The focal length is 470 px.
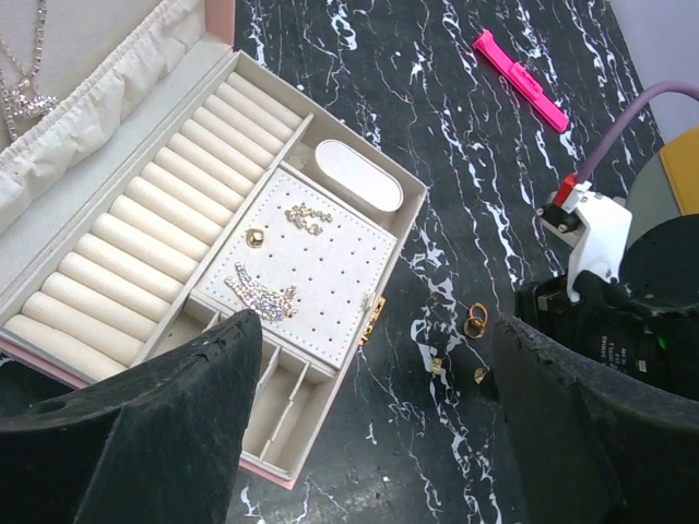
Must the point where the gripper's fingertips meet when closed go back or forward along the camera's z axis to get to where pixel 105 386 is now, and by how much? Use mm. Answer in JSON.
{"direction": "back", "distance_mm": 60}

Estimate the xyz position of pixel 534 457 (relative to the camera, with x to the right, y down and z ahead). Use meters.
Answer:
(0.043, 0.045, 0.105)

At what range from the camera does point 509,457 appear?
1.346 feet

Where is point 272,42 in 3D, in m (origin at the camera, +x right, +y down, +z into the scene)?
(-0.071, -0.206, 0.447)

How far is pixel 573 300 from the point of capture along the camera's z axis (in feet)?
0.976

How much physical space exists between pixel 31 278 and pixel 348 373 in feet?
0.724

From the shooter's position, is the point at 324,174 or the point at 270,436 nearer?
the point at 270,436

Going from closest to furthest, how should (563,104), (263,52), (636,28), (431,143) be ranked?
1. (263,52)
2. (431,143)
3. (563,104)
4. (636,28)

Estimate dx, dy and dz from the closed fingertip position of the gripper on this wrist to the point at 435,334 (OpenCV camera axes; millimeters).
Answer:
(69, 46, 270)

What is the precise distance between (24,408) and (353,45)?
0.418 m

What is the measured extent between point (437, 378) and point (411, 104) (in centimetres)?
28.3

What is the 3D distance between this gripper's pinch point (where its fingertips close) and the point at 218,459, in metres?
0.060

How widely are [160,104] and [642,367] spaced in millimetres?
328

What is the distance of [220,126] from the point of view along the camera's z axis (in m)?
0.319

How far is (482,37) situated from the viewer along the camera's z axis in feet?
1.859

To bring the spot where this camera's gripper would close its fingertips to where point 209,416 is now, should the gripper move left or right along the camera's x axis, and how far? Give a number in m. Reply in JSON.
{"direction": "left", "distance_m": 0.039}

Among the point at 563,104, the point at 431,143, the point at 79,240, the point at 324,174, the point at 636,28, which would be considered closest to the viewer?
the point at 79,240

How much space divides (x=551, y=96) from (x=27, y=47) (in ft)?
1.931

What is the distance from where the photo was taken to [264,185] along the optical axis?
31.3 centimetres

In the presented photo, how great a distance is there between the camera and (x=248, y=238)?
294mm

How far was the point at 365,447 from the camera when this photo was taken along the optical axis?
0.361 meters

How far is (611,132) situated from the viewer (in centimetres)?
27.4

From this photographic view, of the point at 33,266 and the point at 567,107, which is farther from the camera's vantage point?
the point at 567,107

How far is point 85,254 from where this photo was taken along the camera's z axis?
0.264 meters

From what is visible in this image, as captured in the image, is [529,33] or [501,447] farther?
[529,33]

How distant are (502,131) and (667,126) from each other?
15.01 inches

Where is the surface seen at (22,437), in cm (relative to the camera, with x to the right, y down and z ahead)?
(-3.5, 1.9, 5.3)
